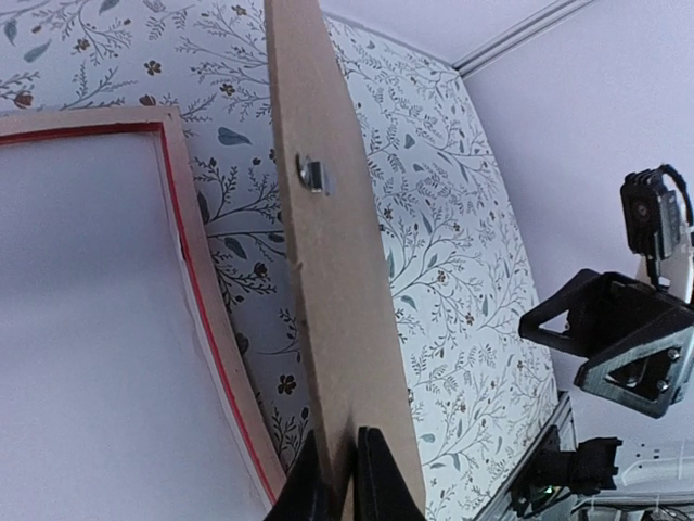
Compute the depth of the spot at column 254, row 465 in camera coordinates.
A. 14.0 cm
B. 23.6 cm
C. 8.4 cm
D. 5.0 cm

B. 23.6 cm

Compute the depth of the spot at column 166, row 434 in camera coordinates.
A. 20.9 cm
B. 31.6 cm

A. 20.9 cm

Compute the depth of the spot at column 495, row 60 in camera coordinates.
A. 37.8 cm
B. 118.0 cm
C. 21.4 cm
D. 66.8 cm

D. 66.8 cm

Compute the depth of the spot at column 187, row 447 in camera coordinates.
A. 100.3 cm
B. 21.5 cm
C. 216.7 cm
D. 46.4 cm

B. 21.5 cm

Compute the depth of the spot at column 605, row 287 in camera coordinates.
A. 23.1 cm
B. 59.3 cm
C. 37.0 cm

A. 23.1 cm

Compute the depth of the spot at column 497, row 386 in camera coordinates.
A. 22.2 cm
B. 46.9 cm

B. 46.9 cm

